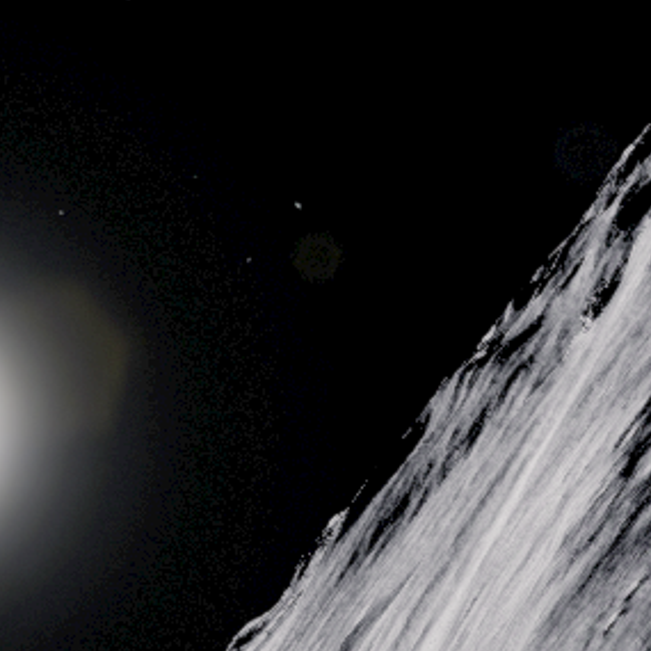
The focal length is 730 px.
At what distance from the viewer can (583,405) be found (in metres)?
53.6

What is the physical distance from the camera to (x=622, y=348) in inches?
2214

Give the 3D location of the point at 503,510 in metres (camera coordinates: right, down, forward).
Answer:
(17.27, 16.71, 69.64)

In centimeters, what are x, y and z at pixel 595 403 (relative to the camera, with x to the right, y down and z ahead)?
(1843, 503, 4819)

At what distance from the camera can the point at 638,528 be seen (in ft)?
66.4

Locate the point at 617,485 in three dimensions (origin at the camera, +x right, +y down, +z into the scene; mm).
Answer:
(10569, 5540, 25785)

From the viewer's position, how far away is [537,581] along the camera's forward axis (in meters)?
26.4

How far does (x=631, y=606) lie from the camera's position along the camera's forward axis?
1631 centimetres

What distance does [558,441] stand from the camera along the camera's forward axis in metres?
52.9

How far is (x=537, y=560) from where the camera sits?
1143 inches

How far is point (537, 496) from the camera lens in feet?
135

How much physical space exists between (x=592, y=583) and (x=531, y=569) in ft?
30.2

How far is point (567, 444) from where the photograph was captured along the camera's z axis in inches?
1810
